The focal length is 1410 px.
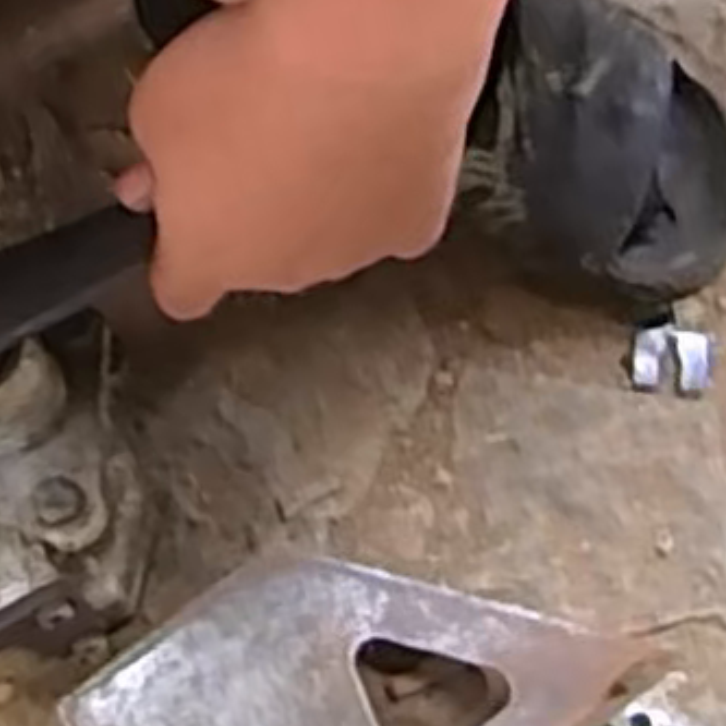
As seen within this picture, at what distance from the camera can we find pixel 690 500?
2.165 feet

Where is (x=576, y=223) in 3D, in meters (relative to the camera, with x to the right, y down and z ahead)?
(0.092, -0.061, 0.634)

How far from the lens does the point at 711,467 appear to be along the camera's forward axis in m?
0.67

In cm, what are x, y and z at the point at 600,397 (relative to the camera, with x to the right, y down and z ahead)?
(10.8, 1.6, 67.1)

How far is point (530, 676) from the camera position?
1.859 ft

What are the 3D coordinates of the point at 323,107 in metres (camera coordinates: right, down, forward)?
(-0.010, -0.063, 0.349)

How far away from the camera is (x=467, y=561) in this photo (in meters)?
0.65

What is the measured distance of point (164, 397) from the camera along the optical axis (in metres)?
0.63

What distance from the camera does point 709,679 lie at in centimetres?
65.1

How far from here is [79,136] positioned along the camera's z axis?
2.175 ft

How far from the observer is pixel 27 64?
66.7cm

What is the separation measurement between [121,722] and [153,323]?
0.19 metres

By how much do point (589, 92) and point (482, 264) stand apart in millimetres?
95

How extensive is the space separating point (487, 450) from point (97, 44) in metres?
0.27

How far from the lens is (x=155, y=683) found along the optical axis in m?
0.56
